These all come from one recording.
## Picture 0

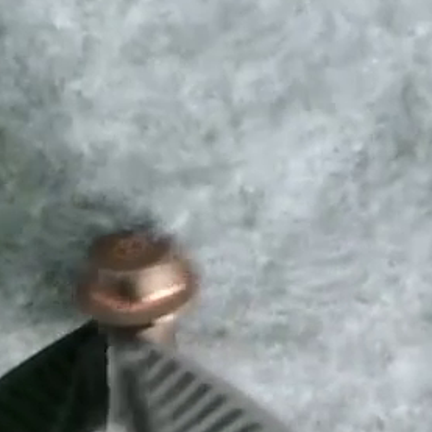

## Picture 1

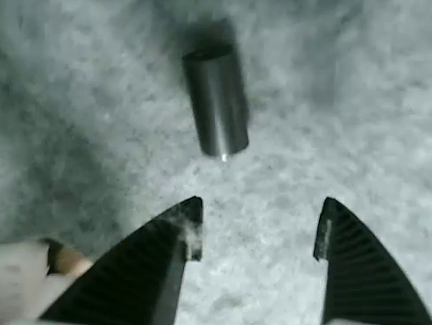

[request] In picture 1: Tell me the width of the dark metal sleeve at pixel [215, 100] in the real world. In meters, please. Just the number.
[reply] 0.019
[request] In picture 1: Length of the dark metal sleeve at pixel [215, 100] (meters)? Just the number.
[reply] 0.039
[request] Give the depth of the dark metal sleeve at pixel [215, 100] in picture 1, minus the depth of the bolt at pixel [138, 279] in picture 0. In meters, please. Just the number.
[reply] 0.024
